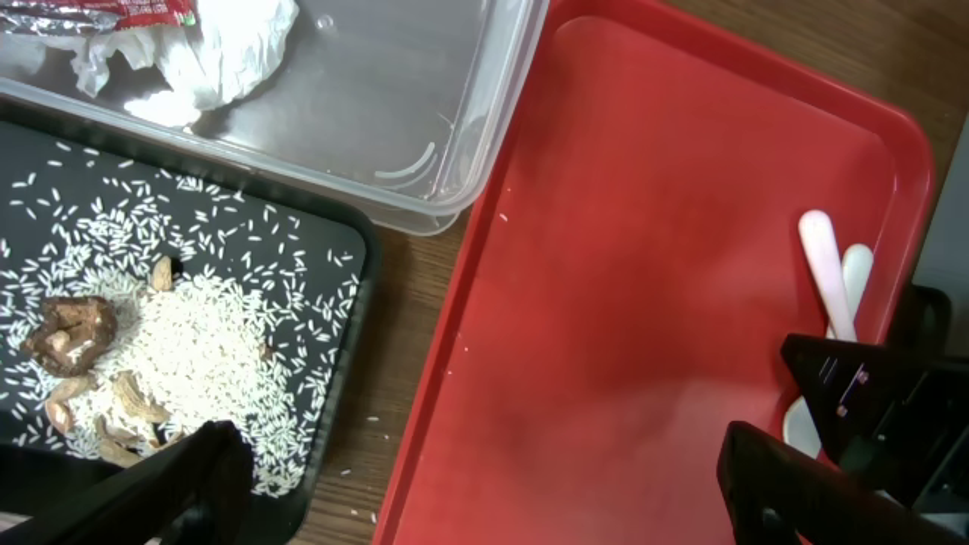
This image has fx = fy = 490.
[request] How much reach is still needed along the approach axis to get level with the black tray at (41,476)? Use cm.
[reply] 11 centimeters ahead.
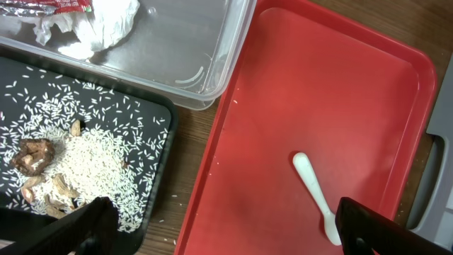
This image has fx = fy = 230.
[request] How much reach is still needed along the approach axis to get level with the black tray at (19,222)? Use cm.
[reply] 11 centimeters ahead.
